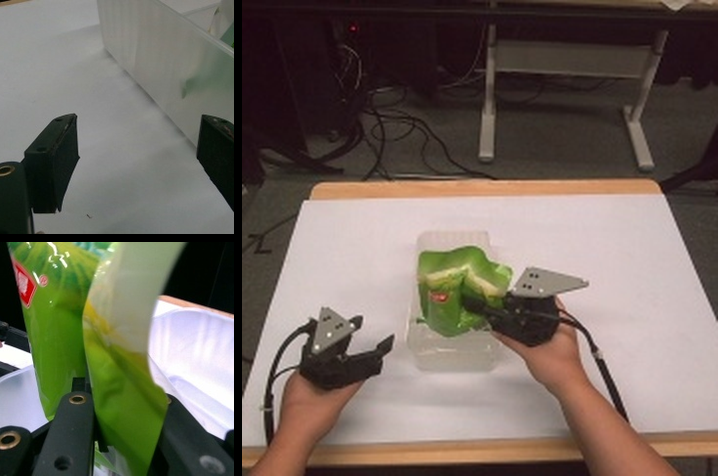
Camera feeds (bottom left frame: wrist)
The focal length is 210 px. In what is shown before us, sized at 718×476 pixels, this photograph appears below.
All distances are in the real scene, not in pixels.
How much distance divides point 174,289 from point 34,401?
139.9 centimetres

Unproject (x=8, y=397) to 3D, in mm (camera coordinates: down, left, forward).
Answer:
(32, 89, 163)

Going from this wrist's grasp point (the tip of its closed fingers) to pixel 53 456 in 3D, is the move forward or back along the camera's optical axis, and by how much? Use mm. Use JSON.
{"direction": "back", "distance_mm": 61}

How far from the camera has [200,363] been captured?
269 millimetres

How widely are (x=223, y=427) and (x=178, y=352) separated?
9.7cm

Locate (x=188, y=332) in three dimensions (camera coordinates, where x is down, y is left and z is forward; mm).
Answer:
(-31, -83, 260)

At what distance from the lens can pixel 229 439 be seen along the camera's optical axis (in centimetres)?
6.6

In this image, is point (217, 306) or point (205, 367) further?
point (217, 306)

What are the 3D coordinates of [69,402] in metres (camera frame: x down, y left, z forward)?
(0.016, 0.017, 0.076)

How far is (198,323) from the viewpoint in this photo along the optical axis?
251mm

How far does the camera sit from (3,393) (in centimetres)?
15.9

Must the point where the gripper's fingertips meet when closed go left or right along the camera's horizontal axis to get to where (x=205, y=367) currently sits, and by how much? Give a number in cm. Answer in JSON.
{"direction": "right", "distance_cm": 10.9}

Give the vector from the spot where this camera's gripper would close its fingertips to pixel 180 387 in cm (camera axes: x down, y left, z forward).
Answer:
(3.0, -8.5, 16.8)

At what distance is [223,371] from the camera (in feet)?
0.820

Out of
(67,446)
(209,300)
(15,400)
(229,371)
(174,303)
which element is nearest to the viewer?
(67,446)

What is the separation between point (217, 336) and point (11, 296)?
865 mm

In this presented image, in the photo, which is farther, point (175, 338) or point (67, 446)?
point (175, 338)

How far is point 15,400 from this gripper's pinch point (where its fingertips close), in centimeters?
10.2

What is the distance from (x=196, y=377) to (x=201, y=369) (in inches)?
0.54

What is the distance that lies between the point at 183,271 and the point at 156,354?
1238mm

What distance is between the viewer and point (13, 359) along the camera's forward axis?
1.124 ft

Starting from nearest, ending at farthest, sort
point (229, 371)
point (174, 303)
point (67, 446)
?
1. point (67, 446)
2. point (229, 371)
3. point (174, 303)

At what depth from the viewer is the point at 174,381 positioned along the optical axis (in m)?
0.291

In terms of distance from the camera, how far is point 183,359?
0.281 m

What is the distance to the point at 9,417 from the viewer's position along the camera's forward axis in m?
0.162
